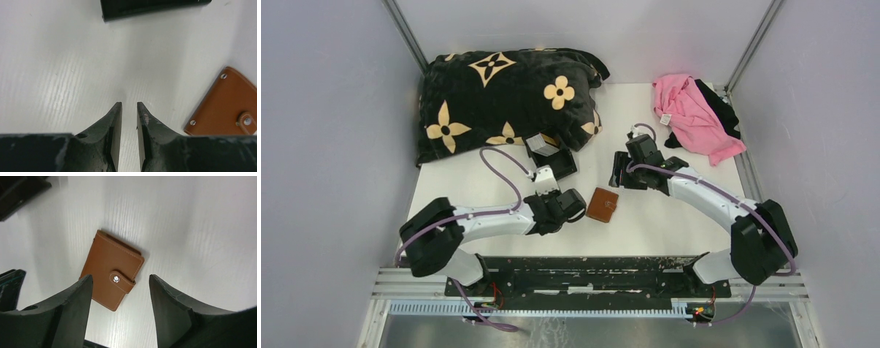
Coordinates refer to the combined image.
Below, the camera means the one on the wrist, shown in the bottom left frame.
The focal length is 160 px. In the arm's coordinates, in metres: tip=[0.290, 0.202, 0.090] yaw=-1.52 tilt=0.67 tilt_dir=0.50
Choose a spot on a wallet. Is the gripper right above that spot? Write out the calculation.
Wallet: pixel (112, 270)
Where the gripper would land: (138, 257)
Gap right in the picture ≈ -0.037 m
Gap up in the picture ≈ -0.023 m
Picture right, in the arm's axes = (cos(yaw), sin(yaw)) = (cos(-1.52), sin(-1.52)) = (0.051, -0.999)
Picture up, in the arm's axes = (-sin(yaw), cos(yaw)) = (0.999, 0.051)
Move = gap right × picture right + gap up × picture up = -0.037 × (0.051, -0.999) + (-0.023) × (0.999, 0.051) = (-0.025, 0.036) m
Target = tip + move = (0.290, 0.202) + (-0.025, 0.036) = (0.265, 0.238) m
Length of the move = √((-0.025)² + 0.036²) = 0.044 m
Lined up (within 0.02 m)? 0.044 ≥ 0.02, so no
